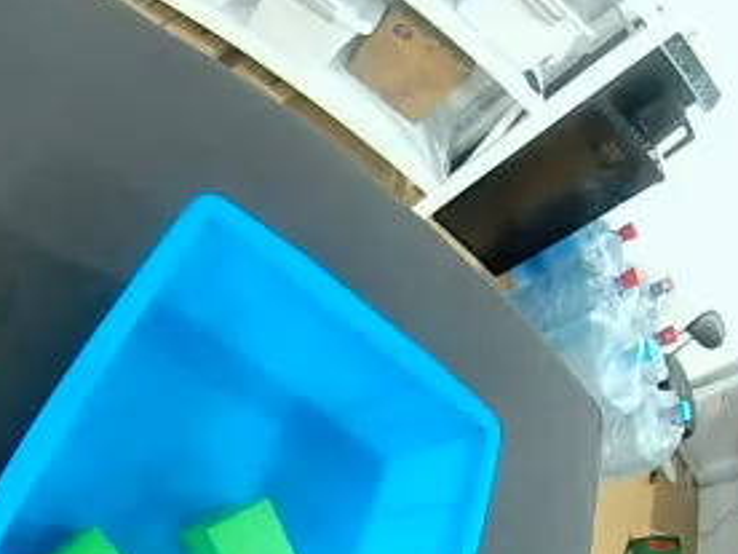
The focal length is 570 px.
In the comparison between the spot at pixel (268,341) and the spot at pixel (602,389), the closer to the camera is the spot at pixel (268,341).
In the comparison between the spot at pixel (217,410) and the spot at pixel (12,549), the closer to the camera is the spot at pixel (12,549).
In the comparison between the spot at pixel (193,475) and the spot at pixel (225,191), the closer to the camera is the spot at pixel (193,475).
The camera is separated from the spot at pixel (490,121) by 161 cm.
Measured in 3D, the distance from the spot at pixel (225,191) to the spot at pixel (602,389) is 121 cm.
